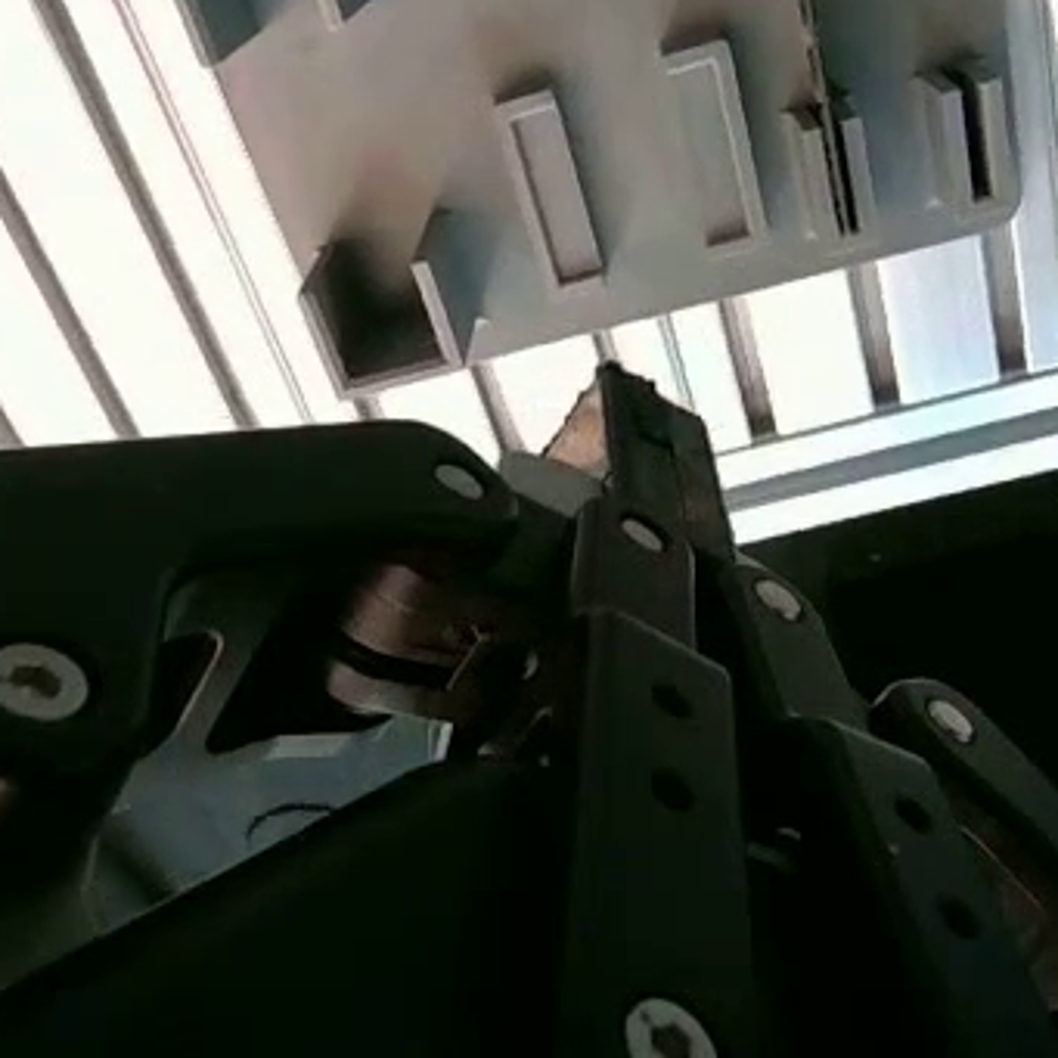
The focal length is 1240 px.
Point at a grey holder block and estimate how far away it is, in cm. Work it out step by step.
Location: (708, 100)
Edge pixels: (695, 48), (739, 248)
Span in the image = sqrt((739 - 695)**2 + (248 - 48)**2) = 205 px
Actual span ~ 5.5 cm
Distance from the camera = focal length * actual span / span in the image = 1240 * 5.5 / 205 = 33.3 cm
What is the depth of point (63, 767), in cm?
7.1
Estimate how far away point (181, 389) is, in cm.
39.2
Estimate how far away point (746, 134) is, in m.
0.329
